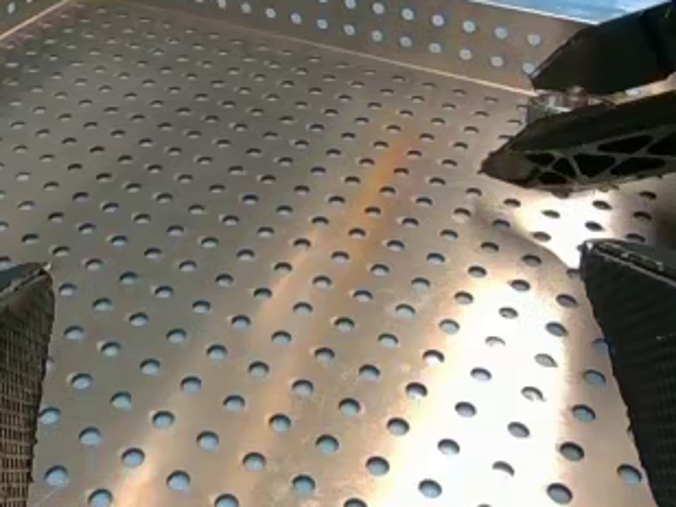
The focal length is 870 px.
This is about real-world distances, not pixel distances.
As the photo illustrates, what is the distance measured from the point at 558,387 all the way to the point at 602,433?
17 millimetres

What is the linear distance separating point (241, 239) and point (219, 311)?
3.6cm

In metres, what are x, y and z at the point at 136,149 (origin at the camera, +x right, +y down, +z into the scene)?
(-0.081, -0.041, 0.340)

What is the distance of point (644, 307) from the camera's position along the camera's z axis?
97 millimetres

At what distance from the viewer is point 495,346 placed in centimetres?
26.9

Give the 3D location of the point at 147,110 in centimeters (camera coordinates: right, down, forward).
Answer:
(-8.2, -6.1, 36.4)

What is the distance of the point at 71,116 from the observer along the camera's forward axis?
35.9 cm

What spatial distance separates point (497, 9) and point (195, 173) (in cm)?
15.1

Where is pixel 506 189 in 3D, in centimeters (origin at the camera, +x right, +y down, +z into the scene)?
(6.1, -2.4, 32.6)

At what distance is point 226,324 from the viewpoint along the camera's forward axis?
270 mm

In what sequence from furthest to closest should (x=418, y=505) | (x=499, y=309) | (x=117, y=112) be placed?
(x=117, y=112) > (x=499, y=309) > (x=418, y=505)

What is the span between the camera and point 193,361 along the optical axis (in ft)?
0.84

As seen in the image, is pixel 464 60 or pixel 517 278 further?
pixel 464 60

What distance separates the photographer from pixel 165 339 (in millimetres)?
263

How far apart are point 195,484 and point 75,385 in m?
0.05

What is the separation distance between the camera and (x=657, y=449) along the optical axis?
9.7 centimetres

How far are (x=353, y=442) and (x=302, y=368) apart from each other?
2.9 centimetres

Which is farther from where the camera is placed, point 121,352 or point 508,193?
point 508,193

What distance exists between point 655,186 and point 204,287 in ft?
0.56

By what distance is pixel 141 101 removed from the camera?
0.37 metres

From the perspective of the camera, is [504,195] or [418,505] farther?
[504,195]

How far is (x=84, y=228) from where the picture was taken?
0.30m

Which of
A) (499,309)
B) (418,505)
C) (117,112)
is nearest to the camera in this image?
(418,505)
